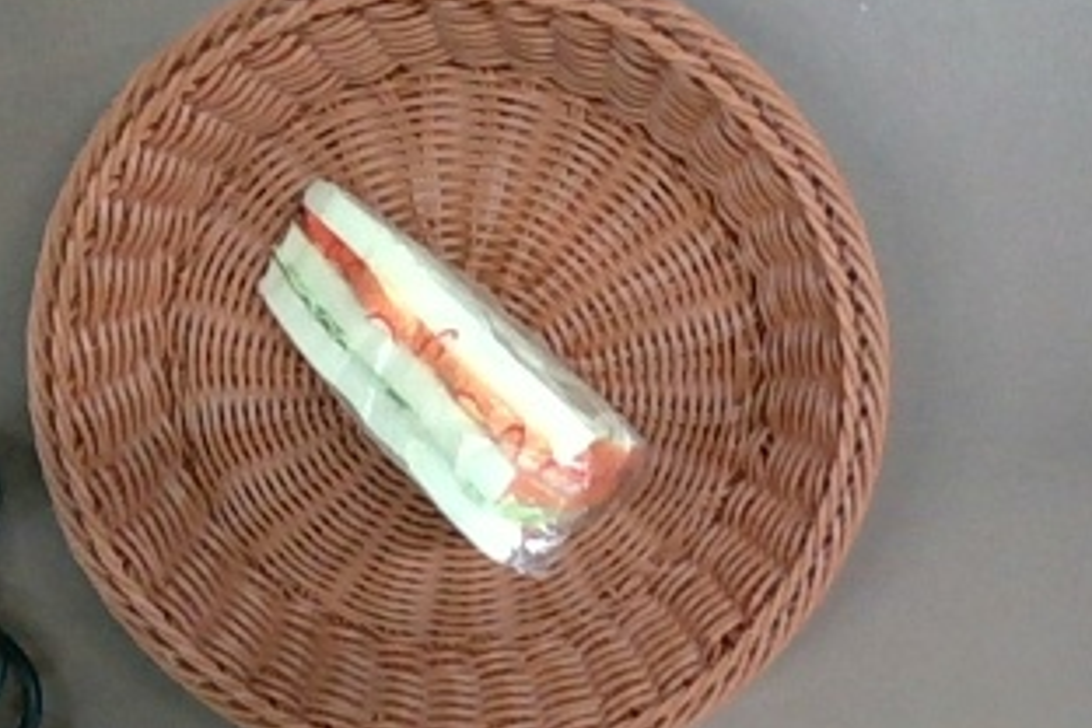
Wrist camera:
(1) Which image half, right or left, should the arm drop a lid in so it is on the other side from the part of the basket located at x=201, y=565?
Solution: right
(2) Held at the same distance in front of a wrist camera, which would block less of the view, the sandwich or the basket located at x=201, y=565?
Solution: the sandwich
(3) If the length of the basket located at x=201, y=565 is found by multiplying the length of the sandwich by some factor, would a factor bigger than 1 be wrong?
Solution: no
